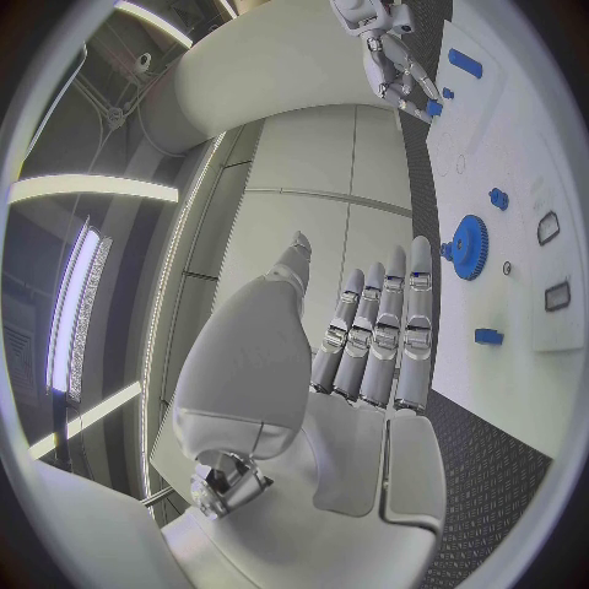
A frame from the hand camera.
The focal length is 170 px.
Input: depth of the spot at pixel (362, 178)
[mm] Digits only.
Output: 913
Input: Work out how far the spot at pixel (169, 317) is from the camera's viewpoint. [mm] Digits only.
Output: 1353
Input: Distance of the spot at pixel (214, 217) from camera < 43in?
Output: no
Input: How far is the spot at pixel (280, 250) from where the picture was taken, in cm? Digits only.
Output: 100.6
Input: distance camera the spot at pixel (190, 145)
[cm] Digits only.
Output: 132.5
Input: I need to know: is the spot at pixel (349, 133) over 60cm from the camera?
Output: yes
